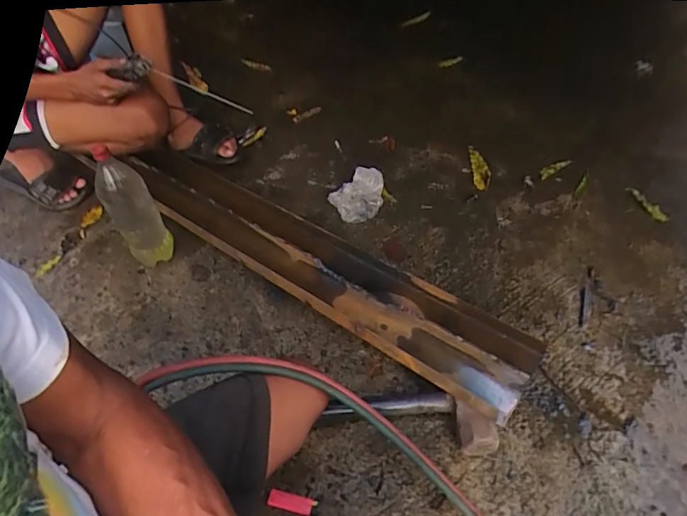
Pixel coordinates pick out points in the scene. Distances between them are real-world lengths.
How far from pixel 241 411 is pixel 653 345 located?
70.1 centimetres

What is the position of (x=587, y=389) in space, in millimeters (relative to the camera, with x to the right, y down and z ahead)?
(408, 219, 763)

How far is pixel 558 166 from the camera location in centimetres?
108.1

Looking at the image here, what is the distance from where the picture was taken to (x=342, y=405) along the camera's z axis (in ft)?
2.404

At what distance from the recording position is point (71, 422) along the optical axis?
0.320 metres

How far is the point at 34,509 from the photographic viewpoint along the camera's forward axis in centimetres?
26.4

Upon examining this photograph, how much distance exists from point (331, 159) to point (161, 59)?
1.447 feet

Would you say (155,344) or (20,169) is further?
(20,169)

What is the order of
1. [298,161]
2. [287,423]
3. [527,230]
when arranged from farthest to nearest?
[298,161]
[527,230]
[287,423]

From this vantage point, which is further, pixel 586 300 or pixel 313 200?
pixel 313 200

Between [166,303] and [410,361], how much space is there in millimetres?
510

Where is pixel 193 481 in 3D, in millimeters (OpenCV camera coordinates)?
(-115, 171, 350)

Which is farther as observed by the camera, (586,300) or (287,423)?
(586,300)

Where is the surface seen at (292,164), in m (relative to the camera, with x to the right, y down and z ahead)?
(-0.129, -0.237, 1.151)

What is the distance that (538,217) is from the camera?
1.011 metres

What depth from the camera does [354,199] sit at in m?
1.046

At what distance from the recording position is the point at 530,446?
2.330 ft

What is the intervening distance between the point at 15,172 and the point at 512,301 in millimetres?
1151

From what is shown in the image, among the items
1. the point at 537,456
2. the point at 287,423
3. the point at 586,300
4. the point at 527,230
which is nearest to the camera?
the point at 287,423

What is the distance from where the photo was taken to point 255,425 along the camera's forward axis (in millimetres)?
589

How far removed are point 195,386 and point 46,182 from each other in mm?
779

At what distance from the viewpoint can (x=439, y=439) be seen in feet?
2.377

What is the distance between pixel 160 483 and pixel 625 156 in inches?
45.65
